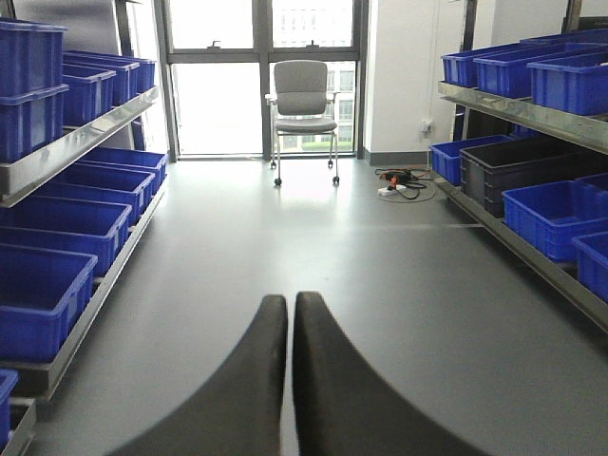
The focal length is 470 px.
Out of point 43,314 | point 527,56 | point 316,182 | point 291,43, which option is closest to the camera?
point 43,314

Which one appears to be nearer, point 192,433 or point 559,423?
point 192,433

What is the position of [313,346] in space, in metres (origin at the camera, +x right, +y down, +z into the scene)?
(0.004, 0.026, 0.089)

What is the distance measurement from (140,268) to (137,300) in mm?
301

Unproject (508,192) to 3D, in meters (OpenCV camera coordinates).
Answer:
(0.945, -0.070, 2.060)

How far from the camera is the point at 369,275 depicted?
7.038 feet

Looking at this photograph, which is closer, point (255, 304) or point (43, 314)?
point (43, 314)

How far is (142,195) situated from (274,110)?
5.769 ft

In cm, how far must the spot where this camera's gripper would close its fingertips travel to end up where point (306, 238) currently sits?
243.3

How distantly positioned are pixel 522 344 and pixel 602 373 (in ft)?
0.797

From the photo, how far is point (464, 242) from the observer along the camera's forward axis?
244.0cm

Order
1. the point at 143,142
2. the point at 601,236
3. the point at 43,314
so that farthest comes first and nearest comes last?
the point at 143,142
the point at 601,236
the point at 43,314

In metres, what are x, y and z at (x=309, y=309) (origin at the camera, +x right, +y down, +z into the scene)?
(0.004, 0.023, 0.105)

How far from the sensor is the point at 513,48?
8.111ft

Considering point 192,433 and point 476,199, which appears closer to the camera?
point 192,433

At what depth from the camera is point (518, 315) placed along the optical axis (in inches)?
70.86

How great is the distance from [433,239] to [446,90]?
88.0cm

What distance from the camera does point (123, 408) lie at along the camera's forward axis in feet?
4.556

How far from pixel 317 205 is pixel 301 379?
295.4cm

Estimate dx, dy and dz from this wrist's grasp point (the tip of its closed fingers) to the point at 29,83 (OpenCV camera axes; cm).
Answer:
(-62.3, -32.7, 99.7)

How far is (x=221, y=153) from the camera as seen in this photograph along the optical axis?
4212mm

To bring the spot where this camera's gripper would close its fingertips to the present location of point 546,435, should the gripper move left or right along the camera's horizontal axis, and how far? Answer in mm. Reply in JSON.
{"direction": "right", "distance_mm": 680}

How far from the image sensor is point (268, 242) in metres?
2.496

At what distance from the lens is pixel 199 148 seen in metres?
4.219

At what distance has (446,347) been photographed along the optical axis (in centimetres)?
163.9

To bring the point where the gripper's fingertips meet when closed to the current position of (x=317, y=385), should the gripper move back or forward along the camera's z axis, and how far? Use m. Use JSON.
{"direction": "back", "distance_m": 0.044}

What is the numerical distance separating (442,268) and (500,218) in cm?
37.1
